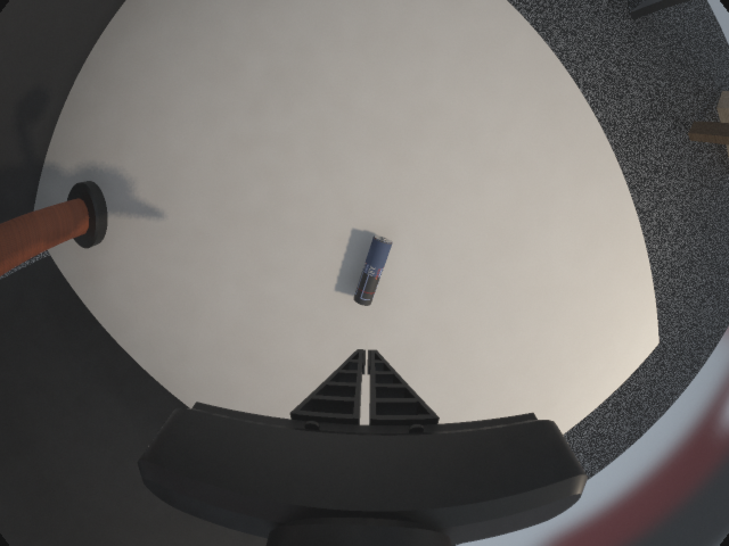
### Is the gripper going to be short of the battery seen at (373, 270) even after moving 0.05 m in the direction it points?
yes

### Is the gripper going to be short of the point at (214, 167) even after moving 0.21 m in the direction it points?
no

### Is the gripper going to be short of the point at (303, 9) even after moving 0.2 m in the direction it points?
no

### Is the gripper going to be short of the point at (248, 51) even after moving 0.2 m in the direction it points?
no

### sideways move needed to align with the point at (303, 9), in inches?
2.5 in left

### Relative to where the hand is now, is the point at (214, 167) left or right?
left

